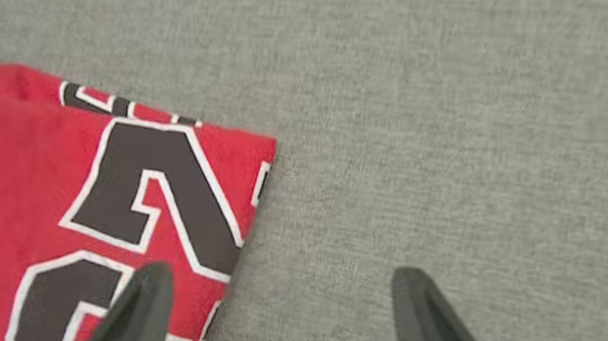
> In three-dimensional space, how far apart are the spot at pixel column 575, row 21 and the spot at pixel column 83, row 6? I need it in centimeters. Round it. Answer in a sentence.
My estimate is 18 cm.
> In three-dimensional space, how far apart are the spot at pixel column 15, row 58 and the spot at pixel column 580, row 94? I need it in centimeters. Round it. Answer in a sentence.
My estimate is 21 cm.
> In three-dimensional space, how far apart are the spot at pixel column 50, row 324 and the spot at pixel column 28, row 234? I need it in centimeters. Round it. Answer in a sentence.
My estimate is 4 cm.
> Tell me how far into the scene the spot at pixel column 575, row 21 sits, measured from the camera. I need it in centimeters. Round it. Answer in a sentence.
Its depth is about 17 cm.
